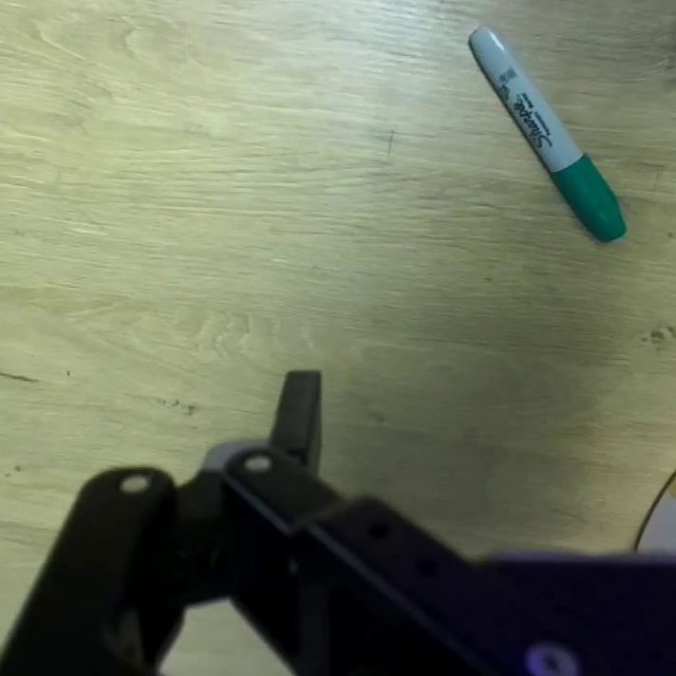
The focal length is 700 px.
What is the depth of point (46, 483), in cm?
48.3
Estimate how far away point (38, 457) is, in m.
0.475
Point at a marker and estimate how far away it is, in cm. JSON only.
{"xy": [587, 193], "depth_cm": 38.6}
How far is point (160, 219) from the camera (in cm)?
41.5
